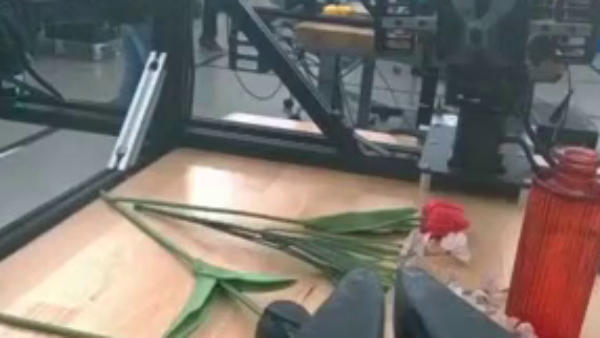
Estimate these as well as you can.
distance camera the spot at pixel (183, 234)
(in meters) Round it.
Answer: Maybe 0.58 m.
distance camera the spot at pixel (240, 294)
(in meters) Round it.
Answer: Maybe 0.47 m.
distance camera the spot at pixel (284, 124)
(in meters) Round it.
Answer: Maybe 0.86 m.
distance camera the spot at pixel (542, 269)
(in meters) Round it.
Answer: Maybe 0.43 m.
